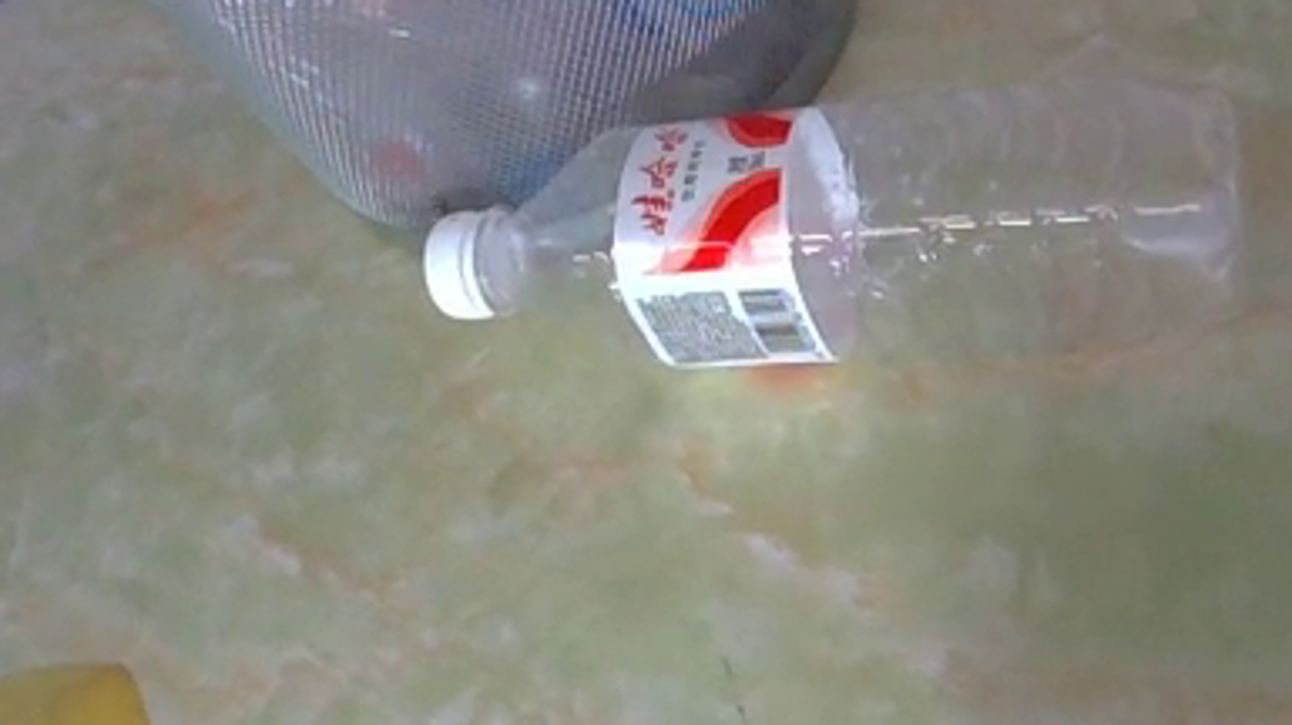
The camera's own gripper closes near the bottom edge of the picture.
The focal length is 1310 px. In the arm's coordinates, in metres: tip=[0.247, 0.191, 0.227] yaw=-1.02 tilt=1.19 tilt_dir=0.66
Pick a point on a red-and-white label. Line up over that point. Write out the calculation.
Red-and-white label: pixel (709, 283)
Going straight down, the gripper lands: below the picture
Error right in the picture ≈ -0.067 m
Error up in the picture ≈ 0.176 m
Picture right, in the arm's axes = (cos(yaw), sin(yaw)) = (cos(-1.02), sin(-1.02)) = (0.523, -0.852)
Picture up, in the arm's axes = (-sin(yaw), cos(yaw)) = (0.852, 0.523)
Move = error right × picture right + error up × picture up = -0.067 × (0.523, -0.852) + 0.176 × (0.852, 0.523) = (0.115, 0.149) m
Target = tip + move = (0.247, 0.191) + (0.115, 0.149) = (0.362, 0.340) m
Length of the move = √(0.115² + 0.149²) = 0.188 m
Lined up before moving (within 0.02 m)? 0.188 ≥ 0.02, so no
